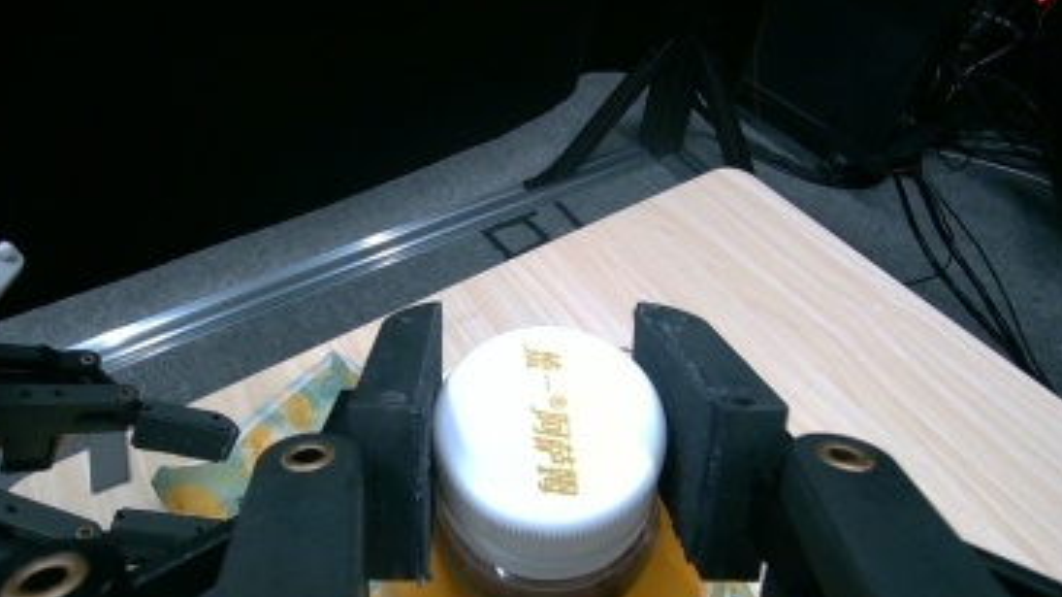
Input: How far off is the white cap from whoever took this picture, in inches? Format: JSON
Output: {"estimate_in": 3.3}
Input: Can you tell how far the bottle is from the camera, in inches? Format: JSON
Output: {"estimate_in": 3.1}
Input: 0.67 in wide hole, the white cap pass or not
Format: JSON
Output: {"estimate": false}
